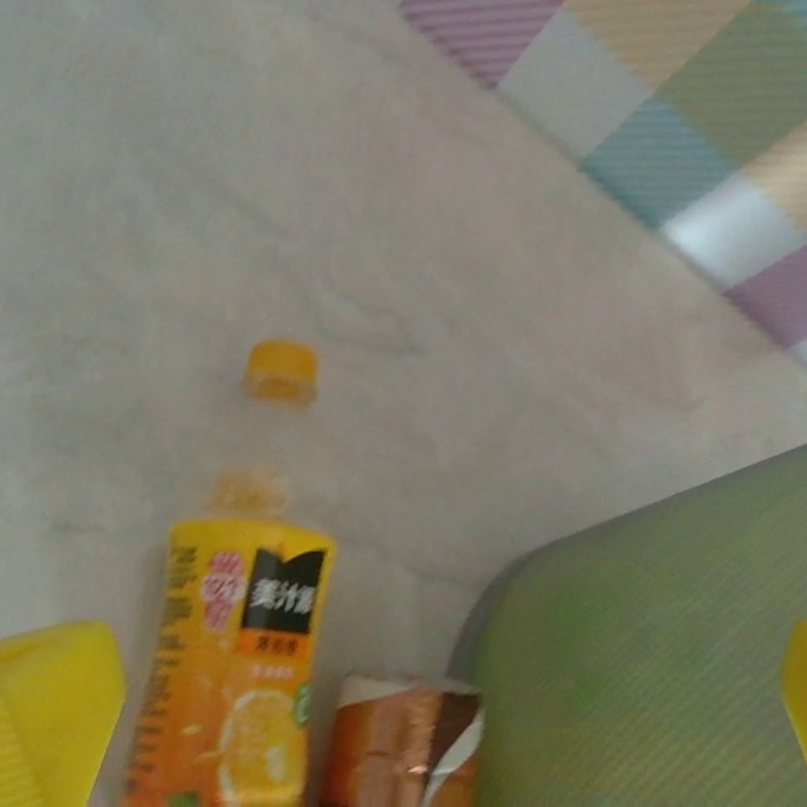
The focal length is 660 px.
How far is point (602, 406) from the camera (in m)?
0.437
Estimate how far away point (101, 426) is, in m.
0.273
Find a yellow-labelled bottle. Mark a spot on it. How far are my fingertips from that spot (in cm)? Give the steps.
Where the fingertips would meet: at (451, 655), depth ~ 9.3 cm
Yellow-labelled bottle: at (222, 723), depth ~ 20.8 cm
Ahead = object depth - fingertip depth = 20.8 - 9.3 = 11.5 cm
Right of the fingertips ~ -7.2 cm
Down from the fingertips ~ 6.6 cm
Straight-line distance = sqrt(ahead**2 + right**2 + down**2) = sqrt(11.5**2 + (-7.2)**2 + 6.6**2) = 15.1 cm
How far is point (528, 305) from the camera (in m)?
0.433
